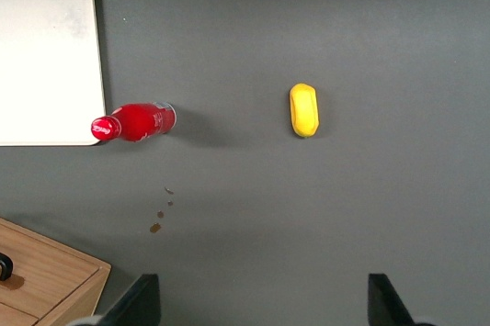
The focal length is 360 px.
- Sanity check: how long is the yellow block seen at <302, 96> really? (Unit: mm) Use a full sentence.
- The longest visible dimension of the yellow block seen at <302, 96> is 83 mm.
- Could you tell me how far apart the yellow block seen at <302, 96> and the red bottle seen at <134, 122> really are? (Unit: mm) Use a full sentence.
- The Euclidean distance from the yellow block seen at <302, 96> to the red bottle seen at <134, 122> measures 237 mm.
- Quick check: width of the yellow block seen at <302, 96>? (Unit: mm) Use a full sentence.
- In reality, the yellow block seen at <302, 96> is 40 mm wide.
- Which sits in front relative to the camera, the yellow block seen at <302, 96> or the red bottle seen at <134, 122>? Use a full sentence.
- Of the yellow block seen at <302, 96> and the red bottle seen at <134, 122>, the one in front from the camera's view is the red bottle.
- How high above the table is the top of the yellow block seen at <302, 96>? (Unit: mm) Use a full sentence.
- Measured up from the table, the highest point of the yellow block seen at <302, 96> is at 49 mm.
